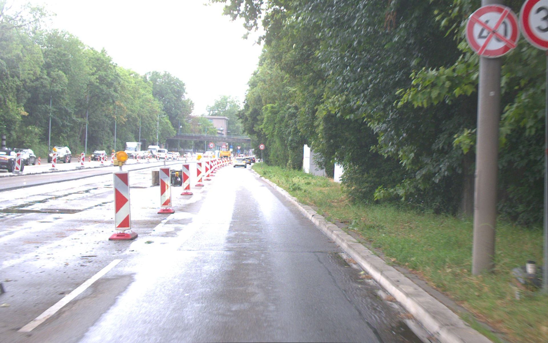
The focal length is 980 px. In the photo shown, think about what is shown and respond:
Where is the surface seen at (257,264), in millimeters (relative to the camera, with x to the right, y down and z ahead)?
(-214, 1393, 14221)

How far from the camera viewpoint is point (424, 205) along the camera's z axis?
2575cm

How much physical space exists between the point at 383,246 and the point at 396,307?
5.34 meters

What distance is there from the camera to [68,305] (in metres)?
9.95

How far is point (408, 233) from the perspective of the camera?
17.7 meters

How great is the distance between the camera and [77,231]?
1915 centimetres

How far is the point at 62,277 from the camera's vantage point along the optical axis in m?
12.4

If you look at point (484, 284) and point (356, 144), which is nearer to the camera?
point (484, 284)

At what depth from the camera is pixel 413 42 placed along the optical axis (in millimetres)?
17120

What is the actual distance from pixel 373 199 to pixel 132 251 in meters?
11.7

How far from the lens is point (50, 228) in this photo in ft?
64.4

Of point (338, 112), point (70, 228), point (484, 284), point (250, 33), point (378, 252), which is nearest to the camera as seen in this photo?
point (484, 284)

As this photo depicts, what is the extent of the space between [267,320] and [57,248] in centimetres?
721

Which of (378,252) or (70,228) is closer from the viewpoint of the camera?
(378,252)

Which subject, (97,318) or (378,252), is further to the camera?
(378,252)

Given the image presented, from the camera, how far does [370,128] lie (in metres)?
26.1

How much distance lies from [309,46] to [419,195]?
5469mm

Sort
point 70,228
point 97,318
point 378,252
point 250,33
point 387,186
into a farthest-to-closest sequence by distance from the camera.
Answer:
1. point 250,33
2. point 387,186
3. point 70,228
4. point 378,252
5. point 97,318

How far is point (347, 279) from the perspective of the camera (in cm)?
1247

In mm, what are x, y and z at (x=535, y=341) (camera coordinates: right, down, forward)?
(1970, 1291, 7322)

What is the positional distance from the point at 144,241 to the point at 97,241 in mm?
838

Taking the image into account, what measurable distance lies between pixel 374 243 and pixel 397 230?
2165mm

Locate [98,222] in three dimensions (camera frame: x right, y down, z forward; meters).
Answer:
(-3.89, 1.21, 21.87)
